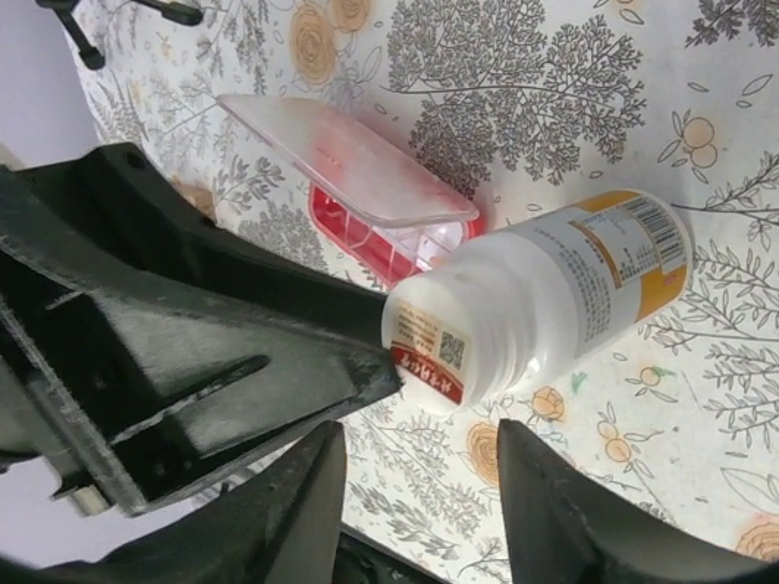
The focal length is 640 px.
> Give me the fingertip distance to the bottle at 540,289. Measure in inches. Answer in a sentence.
The separation between the fingertips and the bottle at 540,289 measures 2.2 inches.
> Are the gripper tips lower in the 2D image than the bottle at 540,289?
Yes.
